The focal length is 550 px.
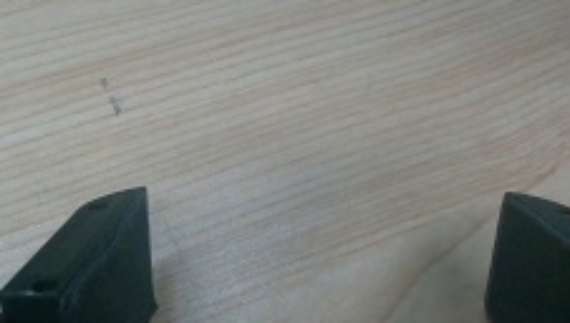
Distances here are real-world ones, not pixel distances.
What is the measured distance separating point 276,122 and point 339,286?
4.2 cm

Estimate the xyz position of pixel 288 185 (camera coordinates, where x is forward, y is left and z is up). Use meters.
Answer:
(0.120, -0.001, -0.005)

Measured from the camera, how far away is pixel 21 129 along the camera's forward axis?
0.126 meters

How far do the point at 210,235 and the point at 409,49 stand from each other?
71mm

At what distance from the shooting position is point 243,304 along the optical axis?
0.105 m

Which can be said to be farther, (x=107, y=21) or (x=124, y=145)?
(x=107, y=21)

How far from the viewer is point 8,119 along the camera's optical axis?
0.417ft

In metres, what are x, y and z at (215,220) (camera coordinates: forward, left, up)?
(0.115, 0.015, -0.013)

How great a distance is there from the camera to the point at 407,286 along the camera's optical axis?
10.8cm

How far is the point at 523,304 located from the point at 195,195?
0.222 ft

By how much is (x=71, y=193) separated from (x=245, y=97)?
46 mm

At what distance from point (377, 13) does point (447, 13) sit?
19mm

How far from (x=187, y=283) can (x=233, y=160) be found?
30 millimetres

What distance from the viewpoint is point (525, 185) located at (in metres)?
0.121

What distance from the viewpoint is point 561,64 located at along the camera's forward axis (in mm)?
142

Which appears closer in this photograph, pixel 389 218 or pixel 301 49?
pixel 389 218

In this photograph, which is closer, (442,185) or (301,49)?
(442,185)

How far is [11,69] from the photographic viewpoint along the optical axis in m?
0.135

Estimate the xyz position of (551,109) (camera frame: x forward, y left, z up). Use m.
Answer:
(0.134, -0.063, 0.012)

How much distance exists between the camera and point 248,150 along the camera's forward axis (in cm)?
12.5

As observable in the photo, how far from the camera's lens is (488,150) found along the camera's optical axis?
0.415 feet
